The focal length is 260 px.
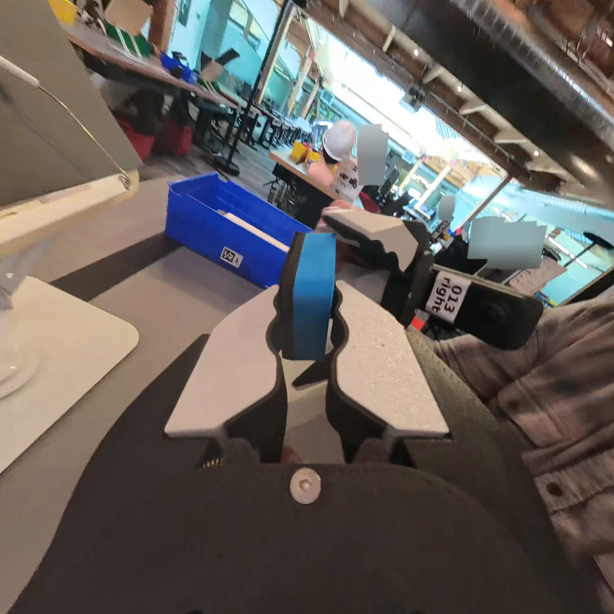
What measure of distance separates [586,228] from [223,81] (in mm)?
7016

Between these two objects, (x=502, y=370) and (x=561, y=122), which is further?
(x=561, y=122)

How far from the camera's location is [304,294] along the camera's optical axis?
10.3 centimetres

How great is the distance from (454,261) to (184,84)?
10.828ft

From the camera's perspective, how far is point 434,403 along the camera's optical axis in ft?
0.225

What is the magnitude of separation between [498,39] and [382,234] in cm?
426.6

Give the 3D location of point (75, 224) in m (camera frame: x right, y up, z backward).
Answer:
(-0.362, 0.128, -0.402)

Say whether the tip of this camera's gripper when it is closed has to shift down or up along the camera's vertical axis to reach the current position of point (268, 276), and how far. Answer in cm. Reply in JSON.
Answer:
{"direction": "up", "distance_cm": 5.0}

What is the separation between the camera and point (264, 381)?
0.075 meters

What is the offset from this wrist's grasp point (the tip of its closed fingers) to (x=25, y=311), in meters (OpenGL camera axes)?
(-0.298, -0.015, -0.130)

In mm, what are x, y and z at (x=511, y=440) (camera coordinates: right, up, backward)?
(262, -170, -329)

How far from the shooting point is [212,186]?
1.977 ft

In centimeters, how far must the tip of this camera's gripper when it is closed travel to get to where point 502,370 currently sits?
38.8

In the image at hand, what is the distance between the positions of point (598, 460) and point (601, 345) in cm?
12.6

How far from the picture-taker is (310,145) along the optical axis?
2.158 metres

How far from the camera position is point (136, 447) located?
59 millimetres

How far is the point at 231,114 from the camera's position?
3898mm

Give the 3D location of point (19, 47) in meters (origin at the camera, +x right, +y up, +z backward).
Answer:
(-0.199, 0.180, -0.178)

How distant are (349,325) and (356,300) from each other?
0.058 ft

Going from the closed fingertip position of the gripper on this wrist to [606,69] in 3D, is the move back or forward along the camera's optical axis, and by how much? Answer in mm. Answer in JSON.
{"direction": "forward", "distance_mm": 2724}

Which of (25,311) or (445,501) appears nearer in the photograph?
(445,501)

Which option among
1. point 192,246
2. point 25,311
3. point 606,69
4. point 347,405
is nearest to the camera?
point 347,405

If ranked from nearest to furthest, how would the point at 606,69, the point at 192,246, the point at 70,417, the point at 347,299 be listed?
the point at 347,299 → the point at 70,417 → the point at 192,246 → the point at 606,69

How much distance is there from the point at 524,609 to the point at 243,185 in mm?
3909

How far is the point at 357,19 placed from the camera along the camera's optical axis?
16.097 feet

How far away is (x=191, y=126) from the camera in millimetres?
2958

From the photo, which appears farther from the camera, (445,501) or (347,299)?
(347,299)
